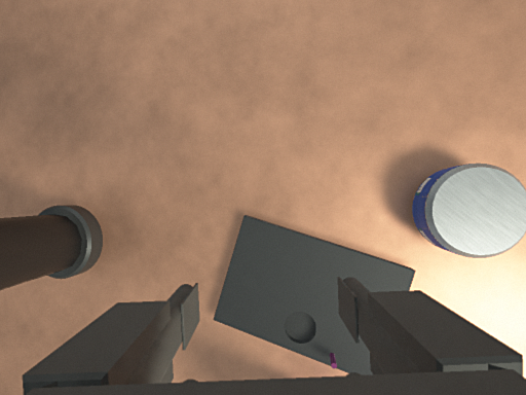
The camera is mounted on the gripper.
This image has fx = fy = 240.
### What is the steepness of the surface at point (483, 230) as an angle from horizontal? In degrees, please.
0

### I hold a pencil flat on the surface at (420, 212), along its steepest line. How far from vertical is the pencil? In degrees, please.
1

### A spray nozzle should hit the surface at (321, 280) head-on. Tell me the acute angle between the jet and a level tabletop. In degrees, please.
90

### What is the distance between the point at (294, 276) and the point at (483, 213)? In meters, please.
0.181

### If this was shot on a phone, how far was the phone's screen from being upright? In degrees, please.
81

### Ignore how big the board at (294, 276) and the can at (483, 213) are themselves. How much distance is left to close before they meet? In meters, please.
0.031

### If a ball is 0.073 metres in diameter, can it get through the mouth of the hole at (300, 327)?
no

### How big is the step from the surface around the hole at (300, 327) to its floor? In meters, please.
0.006

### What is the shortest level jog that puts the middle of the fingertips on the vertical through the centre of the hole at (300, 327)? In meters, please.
0.088

